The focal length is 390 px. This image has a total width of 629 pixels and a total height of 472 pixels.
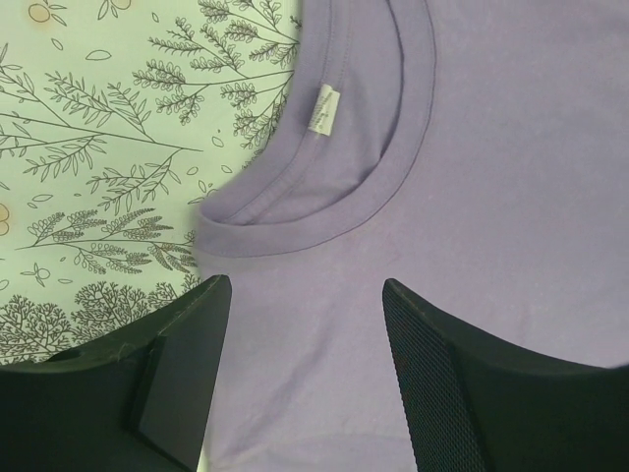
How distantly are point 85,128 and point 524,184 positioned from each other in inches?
10.57

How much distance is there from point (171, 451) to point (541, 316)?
0.932 feet

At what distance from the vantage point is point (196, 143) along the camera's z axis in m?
0.205

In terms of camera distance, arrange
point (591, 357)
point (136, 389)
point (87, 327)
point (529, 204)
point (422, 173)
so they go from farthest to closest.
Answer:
point (591, 357) → point (529, 204) → point (422, 173) → point (87, 327) → point (136, 389)

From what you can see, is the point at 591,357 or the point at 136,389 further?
the point at 591,357

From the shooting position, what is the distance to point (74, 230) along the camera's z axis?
199 mm

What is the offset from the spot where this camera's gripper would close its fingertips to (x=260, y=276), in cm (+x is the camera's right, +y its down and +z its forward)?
(-2.6, 0.4, 7.8)

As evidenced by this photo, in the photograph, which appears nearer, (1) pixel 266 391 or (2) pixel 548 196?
(1) pixel 266 391

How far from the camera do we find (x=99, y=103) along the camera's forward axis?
0.627 feet

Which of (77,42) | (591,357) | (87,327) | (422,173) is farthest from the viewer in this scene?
(591,357)

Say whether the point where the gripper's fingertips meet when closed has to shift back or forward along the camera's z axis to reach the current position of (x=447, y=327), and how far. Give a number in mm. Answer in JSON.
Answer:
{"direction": "back", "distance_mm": 57}

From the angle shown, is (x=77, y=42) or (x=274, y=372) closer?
(x=77, y=42)

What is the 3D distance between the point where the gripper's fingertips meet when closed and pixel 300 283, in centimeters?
8.5

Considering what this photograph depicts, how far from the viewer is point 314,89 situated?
21.5 cm

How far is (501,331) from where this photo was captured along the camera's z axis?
0.278m

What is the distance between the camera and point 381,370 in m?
0.260

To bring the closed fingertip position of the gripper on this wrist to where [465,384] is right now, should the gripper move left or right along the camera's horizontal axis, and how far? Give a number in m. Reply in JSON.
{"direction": "right", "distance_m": 0.030}

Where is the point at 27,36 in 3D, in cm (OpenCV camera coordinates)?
(-13.1, -9.5, 17.9)

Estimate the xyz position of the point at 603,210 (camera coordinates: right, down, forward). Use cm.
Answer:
(21.9, -2.1, 28.1)

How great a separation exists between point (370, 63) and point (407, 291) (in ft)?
0.495

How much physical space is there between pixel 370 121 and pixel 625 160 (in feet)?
0.663

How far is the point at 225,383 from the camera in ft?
0.768

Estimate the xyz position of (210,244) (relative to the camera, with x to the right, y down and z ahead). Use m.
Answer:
(-0.054, 0.003, 0.217)

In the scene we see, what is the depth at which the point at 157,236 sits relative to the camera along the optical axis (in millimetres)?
209

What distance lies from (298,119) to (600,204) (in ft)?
0.764

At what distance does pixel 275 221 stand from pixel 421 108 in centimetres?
11.1

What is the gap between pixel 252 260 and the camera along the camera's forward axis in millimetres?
224
